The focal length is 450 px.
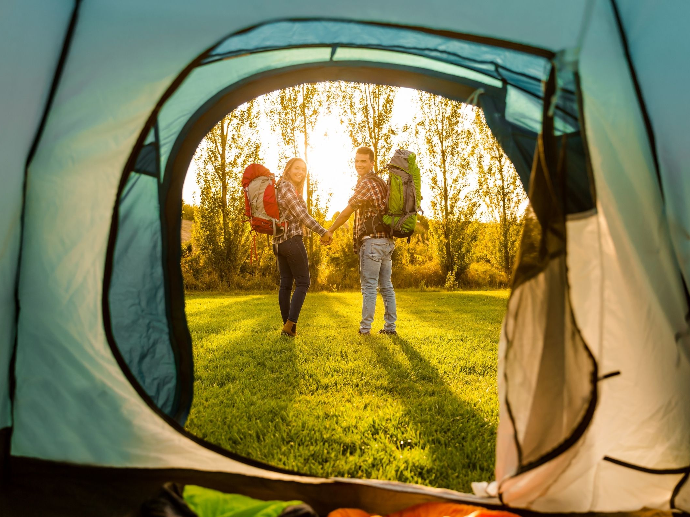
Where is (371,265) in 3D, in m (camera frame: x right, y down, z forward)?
(0.23, 0.06, 3.90)

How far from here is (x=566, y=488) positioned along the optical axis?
1234 millimetres

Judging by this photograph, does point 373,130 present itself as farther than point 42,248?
Yes

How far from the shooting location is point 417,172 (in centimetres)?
397

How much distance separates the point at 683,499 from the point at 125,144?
204 centimetres

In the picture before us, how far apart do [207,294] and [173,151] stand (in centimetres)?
769

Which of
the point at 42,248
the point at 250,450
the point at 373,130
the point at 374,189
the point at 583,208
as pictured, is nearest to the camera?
the point at 583,208

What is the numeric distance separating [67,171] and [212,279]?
8959 millimetres

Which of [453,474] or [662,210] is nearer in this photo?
[662,210]

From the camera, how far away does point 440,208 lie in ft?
35.6

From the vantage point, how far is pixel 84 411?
1546 mm

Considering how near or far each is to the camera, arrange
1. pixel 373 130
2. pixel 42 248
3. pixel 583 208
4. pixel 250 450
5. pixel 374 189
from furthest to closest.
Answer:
pixel 373 130, pixel 374 189, pixel 250 450, pixel 42 248, pixel 583 208

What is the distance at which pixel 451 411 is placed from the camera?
89.1 inches

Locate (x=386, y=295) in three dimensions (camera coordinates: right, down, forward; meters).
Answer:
(0.37, 0.34, 4.06)

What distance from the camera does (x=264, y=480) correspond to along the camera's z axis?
1.51 metres

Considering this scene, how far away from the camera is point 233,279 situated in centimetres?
1018

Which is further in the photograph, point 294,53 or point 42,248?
point 294,53

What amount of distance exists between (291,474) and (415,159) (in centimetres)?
302

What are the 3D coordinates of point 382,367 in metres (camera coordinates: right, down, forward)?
(0.26, 0.75, 3.13)

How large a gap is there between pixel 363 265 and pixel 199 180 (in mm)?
7327

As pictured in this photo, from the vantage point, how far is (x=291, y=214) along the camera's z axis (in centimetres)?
362

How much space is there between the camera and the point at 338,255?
11095mm

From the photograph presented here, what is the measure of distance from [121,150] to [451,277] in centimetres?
962
